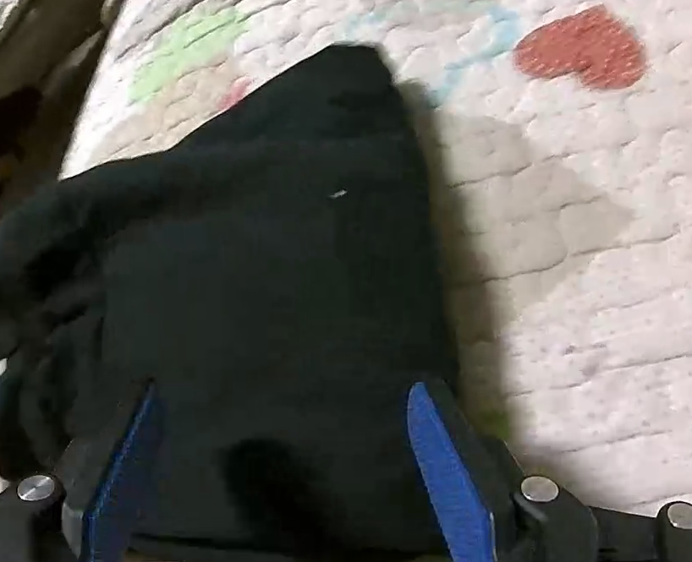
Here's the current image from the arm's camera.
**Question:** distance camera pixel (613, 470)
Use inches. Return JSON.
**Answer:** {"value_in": 5.6}

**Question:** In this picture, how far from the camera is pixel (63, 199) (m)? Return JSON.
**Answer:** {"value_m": 0.194}

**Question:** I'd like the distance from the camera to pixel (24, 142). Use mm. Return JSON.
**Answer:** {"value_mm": 1144}

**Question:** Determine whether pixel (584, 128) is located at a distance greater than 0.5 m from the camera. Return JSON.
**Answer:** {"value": false}

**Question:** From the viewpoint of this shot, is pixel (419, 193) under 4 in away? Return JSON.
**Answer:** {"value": false}

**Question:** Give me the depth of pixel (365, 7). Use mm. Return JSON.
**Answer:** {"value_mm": 283}

